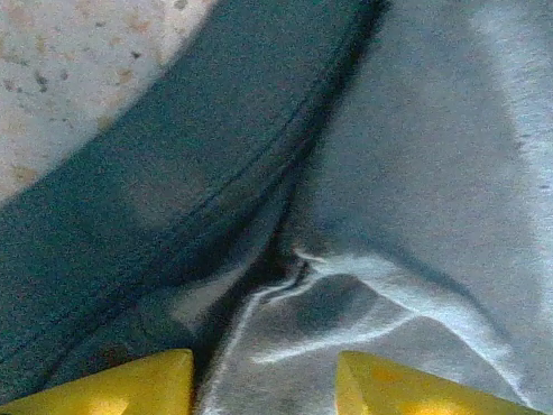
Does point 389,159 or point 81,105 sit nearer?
point 81,105

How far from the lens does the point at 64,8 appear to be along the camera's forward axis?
0.239 feet

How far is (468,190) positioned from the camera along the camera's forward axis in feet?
0.373

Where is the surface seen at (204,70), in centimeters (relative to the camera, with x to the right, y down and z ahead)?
(-1.4, -2.7, 8.5)

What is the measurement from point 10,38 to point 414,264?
9.5 cm

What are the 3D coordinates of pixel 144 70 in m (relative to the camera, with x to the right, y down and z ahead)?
(-0.025, -0.026, 0.081)

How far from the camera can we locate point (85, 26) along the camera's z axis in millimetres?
75

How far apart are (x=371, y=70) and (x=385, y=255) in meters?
0.041

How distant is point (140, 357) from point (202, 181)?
1.46 inches

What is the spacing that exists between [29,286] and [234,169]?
1.79 inches

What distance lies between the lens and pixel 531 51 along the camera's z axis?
11.1 centimetres

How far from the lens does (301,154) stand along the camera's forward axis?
0.096m

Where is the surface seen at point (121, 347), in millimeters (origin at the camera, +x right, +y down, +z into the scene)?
(-31, 28, 85)

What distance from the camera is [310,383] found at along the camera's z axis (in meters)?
0.106

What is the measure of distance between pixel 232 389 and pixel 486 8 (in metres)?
0.105

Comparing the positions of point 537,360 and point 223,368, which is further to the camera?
point 537,360

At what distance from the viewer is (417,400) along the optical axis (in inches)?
2.76

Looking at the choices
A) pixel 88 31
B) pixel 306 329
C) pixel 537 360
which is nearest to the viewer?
pixel 88 31

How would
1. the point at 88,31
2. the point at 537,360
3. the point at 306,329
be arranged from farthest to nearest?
the point at 537,360, the point at 306,329, the point at 88,31

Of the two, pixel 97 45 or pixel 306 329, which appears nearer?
pixel 97 45

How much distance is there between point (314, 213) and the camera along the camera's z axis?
9.2 cm

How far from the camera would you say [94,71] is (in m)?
0.078

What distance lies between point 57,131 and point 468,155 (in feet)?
0.309
